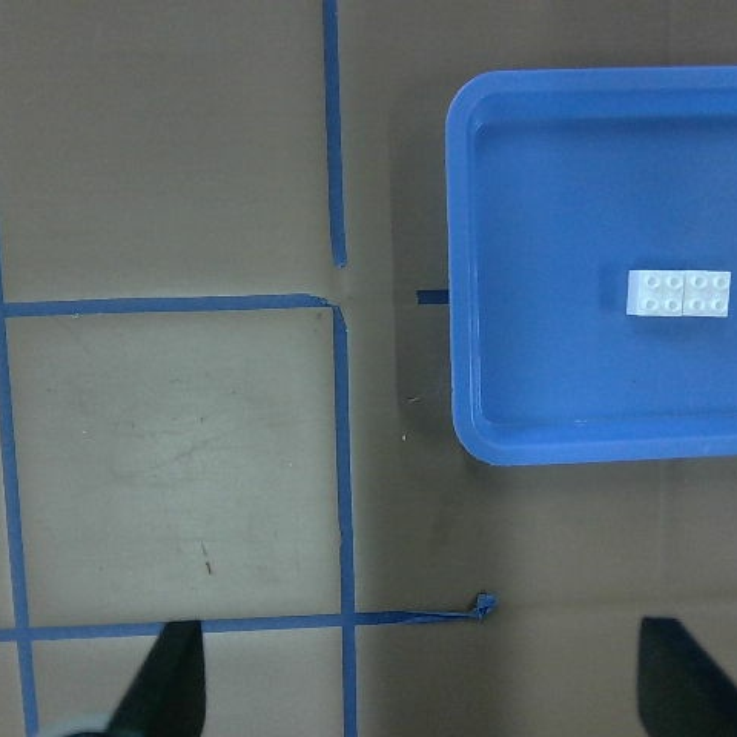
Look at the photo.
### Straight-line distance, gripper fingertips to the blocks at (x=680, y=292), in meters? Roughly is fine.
roughly 0.41 m

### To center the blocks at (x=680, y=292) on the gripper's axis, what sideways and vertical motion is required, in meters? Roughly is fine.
right by 0.20 m and up by 0.07 m

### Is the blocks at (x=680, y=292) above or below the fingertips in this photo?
above

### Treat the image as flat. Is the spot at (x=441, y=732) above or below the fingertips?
below

